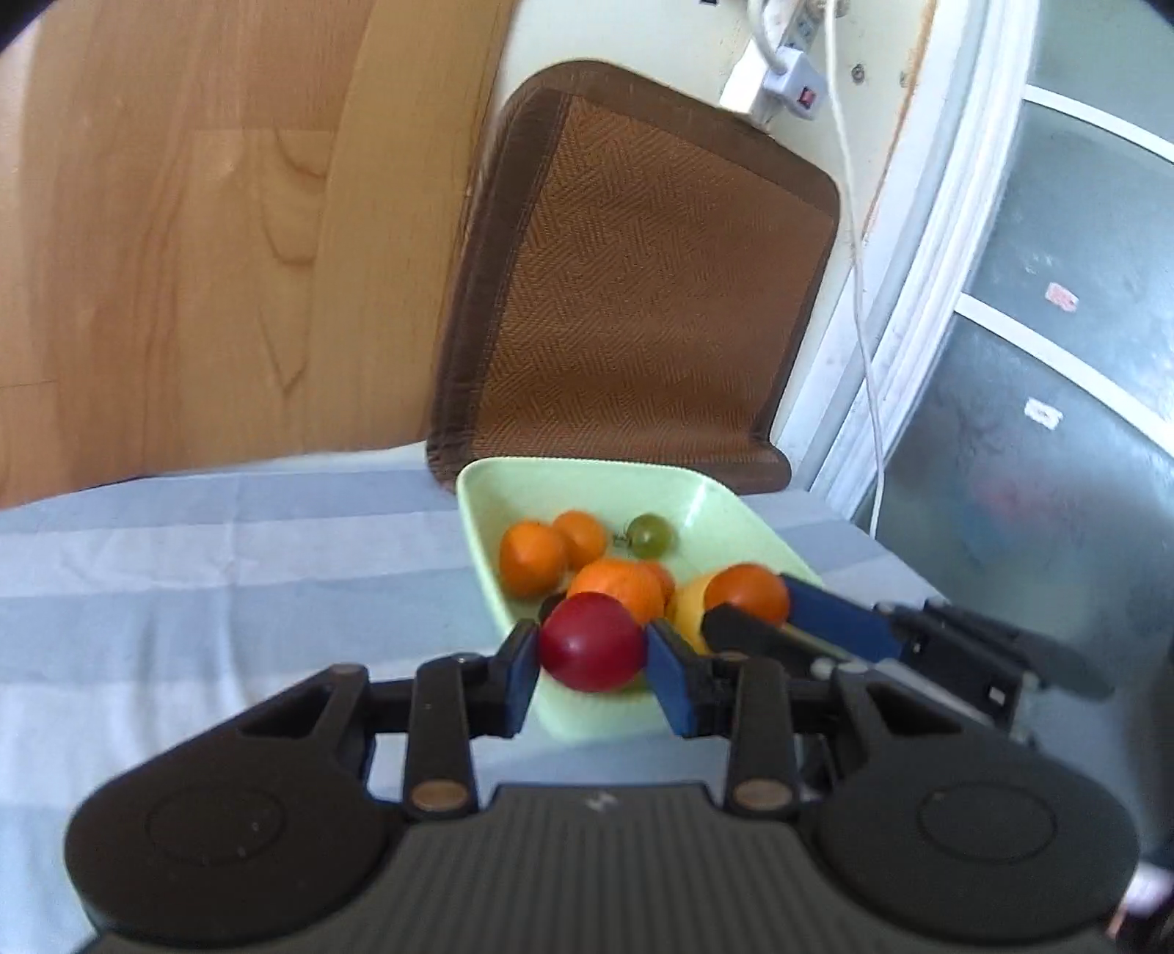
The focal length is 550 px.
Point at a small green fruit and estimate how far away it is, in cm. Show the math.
Position in the image: (650, 534)
Edges: (630, 550), (669, 522)
Apparent span = √((669 − 630)² + (550 − 522)²) = 48 px
True span ≈ 3.0 cm
Depth = focal length × true span ÷ apparent span = 550 × 3.0 ÷ 48 = 34.4 cm
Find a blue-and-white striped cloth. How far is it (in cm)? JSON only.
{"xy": [184, 588], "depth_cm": 21.2}
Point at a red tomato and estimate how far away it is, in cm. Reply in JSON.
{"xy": [593, 643], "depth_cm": 13.9}
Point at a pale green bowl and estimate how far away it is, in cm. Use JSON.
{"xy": [507, 485], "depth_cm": 30.1}
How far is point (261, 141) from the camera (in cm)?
20.9
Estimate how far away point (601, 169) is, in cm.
30.6
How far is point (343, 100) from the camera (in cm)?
22.0
